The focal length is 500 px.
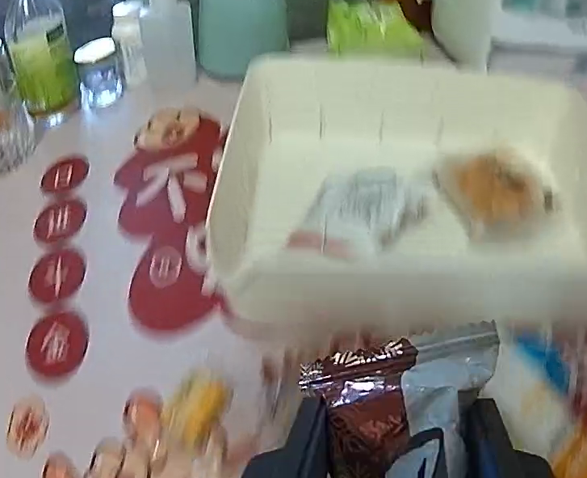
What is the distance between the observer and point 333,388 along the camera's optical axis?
11.3cm

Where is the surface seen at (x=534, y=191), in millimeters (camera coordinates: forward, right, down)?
(381, 199, -44)

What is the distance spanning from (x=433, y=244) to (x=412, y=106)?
15.3 centimetres

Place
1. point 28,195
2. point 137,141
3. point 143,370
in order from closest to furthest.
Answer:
1. point 143,370
2. point 28,195
3. point 137,141

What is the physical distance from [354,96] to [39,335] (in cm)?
35.0

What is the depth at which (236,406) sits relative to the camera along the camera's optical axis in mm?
310

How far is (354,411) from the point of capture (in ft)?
0.354

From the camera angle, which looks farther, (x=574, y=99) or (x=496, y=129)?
(x=496, y=129)

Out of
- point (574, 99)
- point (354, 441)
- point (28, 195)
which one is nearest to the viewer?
point (354, 441)

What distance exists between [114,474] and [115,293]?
0.144 m

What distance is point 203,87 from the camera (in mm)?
584

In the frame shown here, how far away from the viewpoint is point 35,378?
326 millimetres

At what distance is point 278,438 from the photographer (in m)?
0.294

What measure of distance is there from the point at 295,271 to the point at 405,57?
37.6 centimetres

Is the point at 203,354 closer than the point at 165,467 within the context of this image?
No

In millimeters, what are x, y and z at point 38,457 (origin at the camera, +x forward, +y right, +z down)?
(285, -182, 139)

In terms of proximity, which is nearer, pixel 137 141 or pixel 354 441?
pixel 354 441

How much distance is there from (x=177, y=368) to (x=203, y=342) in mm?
27

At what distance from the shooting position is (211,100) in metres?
0.562

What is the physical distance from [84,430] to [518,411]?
0.282 metres

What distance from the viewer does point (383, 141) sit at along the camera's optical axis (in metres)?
0.493

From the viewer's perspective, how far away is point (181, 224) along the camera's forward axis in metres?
0.424

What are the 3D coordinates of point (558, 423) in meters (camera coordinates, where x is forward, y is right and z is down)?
(0.257, 0.159, 0.112)
